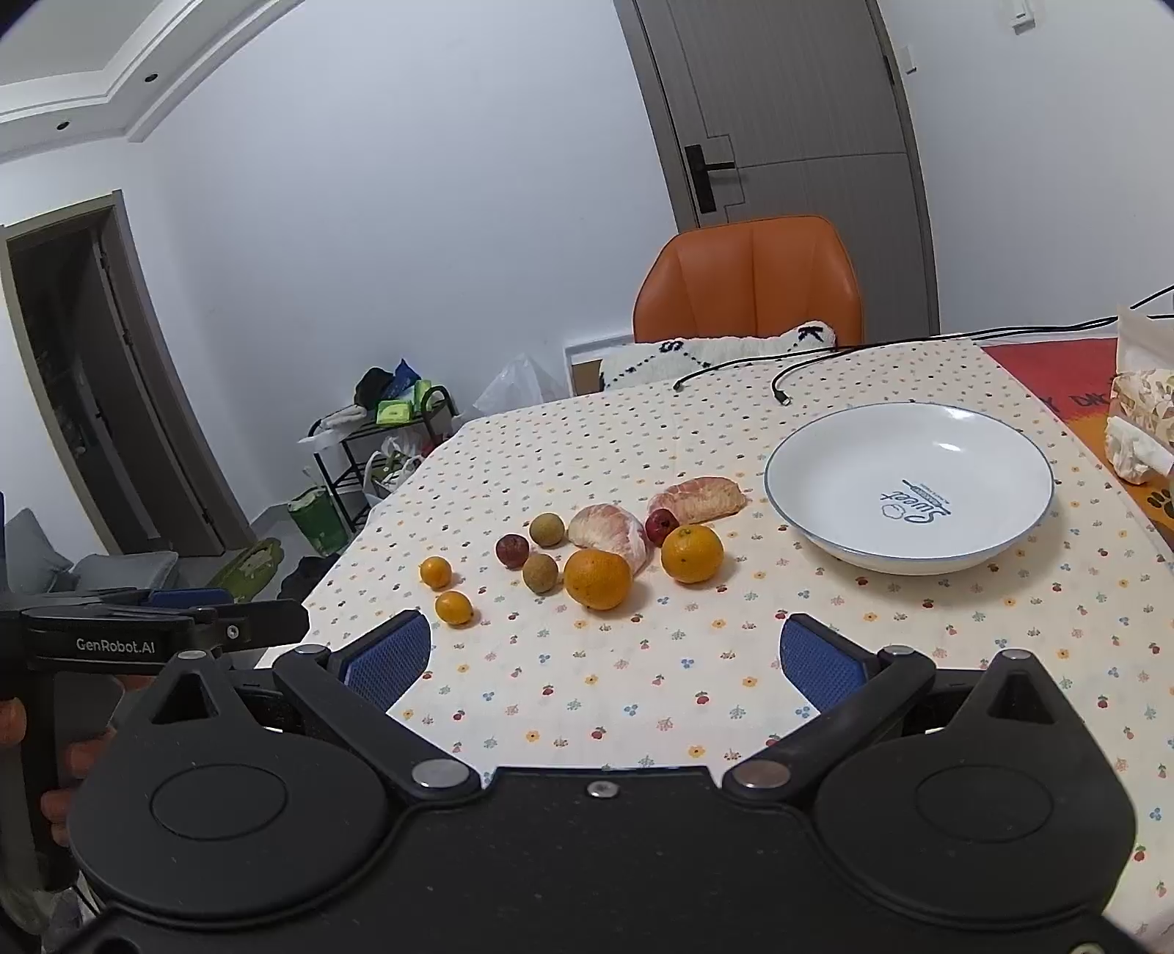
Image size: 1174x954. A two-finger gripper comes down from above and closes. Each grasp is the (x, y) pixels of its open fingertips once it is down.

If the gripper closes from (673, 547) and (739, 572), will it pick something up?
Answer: Yes

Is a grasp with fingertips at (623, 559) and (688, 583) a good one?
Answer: No

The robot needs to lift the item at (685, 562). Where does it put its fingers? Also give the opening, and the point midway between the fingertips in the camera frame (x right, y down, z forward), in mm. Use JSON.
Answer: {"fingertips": [[649, 581], [737, 550]], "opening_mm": 62, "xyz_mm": [59, 53, 355]}

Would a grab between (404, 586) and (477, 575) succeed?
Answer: Yes

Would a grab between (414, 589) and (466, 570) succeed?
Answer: Yes

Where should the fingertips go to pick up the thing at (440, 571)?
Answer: [[416, 581], [463, 578]]

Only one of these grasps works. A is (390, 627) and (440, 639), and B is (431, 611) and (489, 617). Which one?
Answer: B

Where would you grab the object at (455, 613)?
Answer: [[432, 611], [487, 619]]

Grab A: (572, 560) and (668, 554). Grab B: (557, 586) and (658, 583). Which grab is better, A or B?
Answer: B

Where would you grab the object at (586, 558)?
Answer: [[547, 597], [664, 589]]

